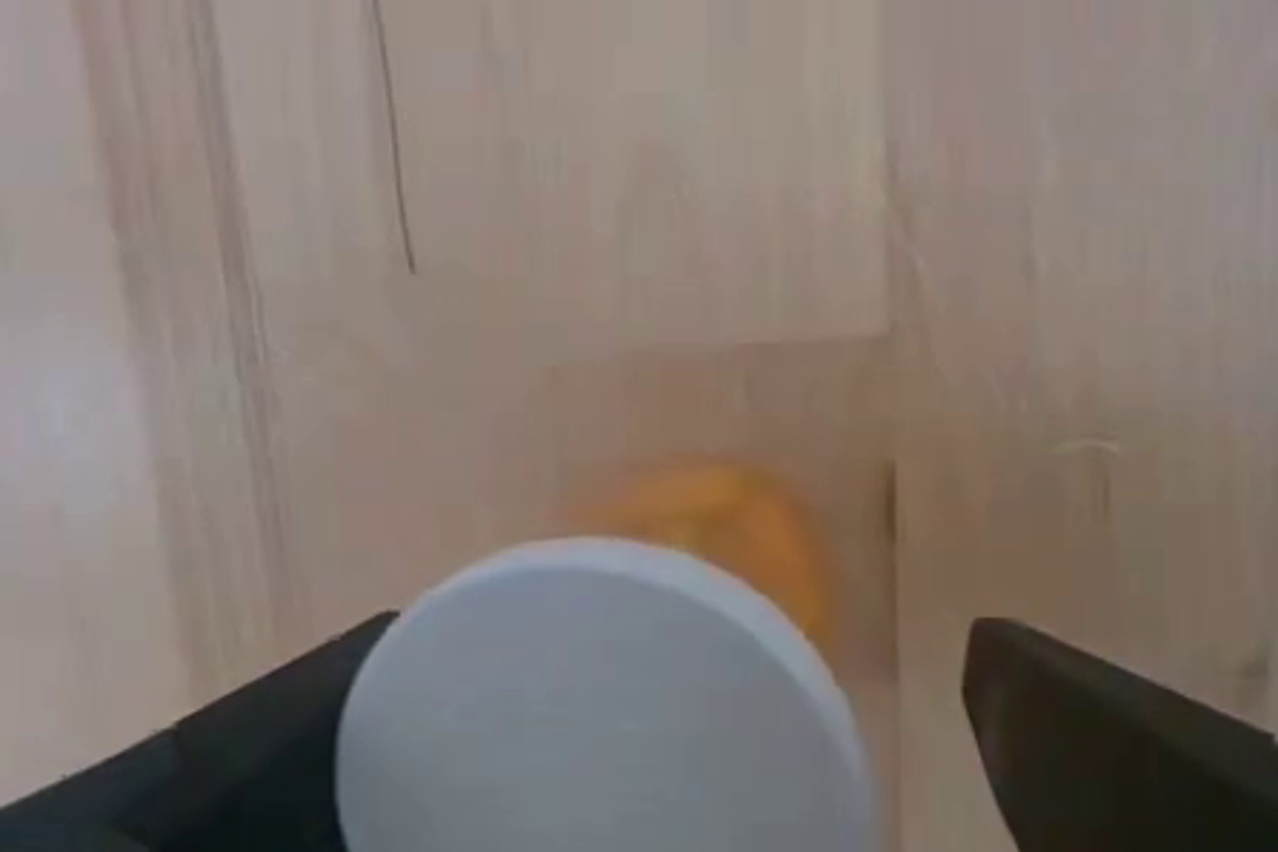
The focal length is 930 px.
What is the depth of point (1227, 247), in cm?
10.8
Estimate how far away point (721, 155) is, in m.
0.120
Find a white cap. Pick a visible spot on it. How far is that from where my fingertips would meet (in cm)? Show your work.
Where the fingertips would meet: at (703, 667), depth ≈ 10.9 cm
White cap: at (604, 796), depth ≈ 7.2 cm
Ahead = object depth - fingertip depth = 7.2 - 10.9 = -3.7 cm
Right of the fingertips ≈ -1.1 cm
Down from the fingertips ≈ 0.4 cm
Total distance = sqrt(ahead^2 + right^2 + down^2) = sqrt((-3.7)^2 + (-1.1)^2 + 0.4^2) = 3.9 cm
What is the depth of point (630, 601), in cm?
7.0
